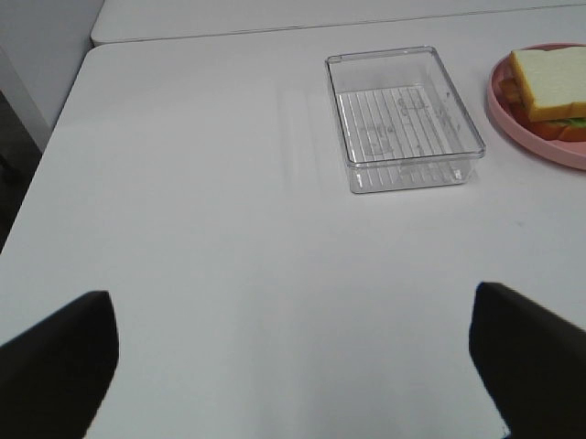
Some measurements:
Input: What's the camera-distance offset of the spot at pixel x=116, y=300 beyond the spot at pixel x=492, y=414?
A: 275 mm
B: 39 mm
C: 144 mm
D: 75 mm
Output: D: 75 mm
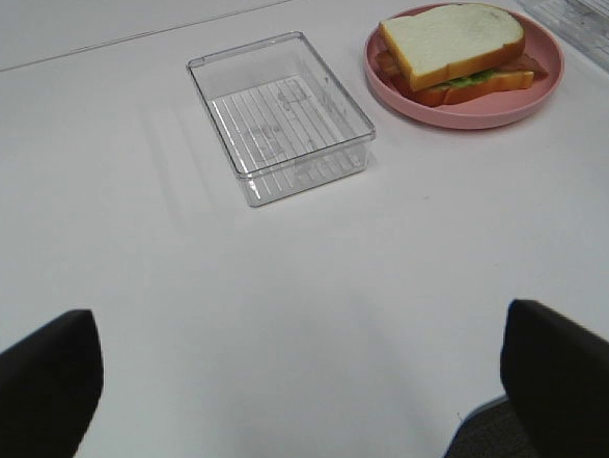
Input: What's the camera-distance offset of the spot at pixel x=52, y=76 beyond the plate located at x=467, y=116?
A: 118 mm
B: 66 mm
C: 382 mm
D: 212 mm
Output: A: 118 mm
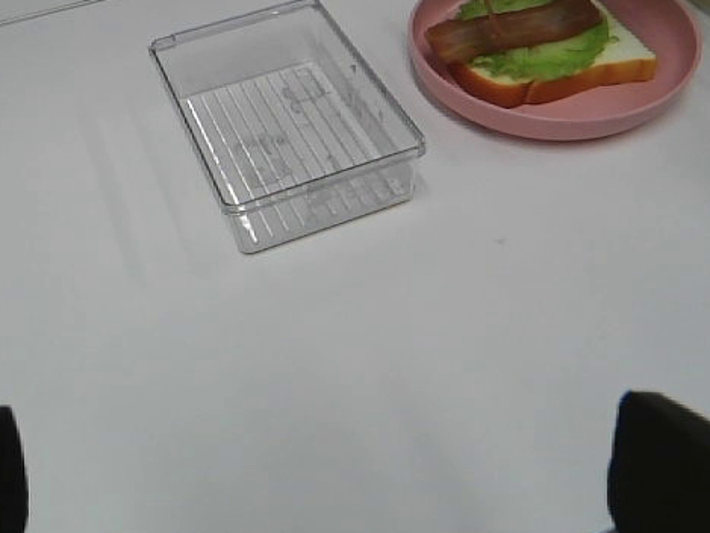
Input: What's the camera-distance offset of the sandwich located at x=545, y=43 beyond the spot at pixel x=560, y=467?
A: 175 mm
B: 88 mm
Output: A: 175 mm
